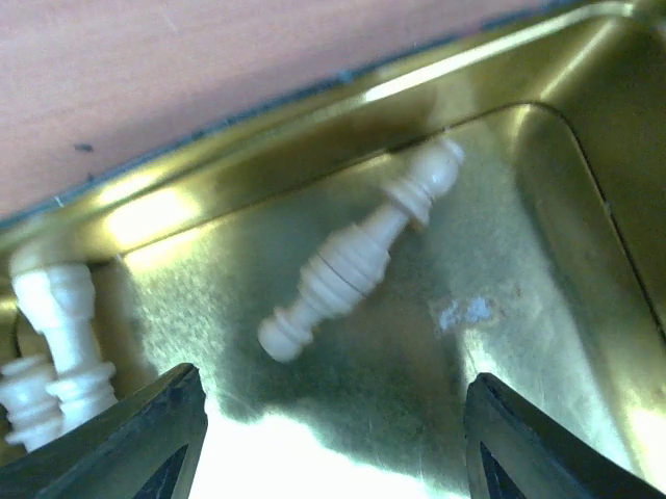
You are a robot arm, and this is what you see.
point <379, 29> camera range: 11.8 centimeters
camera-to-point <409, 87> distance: 7.5 centimeters
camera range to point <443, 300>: 10.9 centimeters
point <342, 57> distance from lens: 11.8 centimeters
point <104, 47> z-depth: 12.7 centimeters
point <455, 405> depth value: 10.7 centimeters
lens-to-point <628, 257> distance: 10.3 centimeters
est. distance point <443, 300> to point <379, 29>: 8.0 centimeters
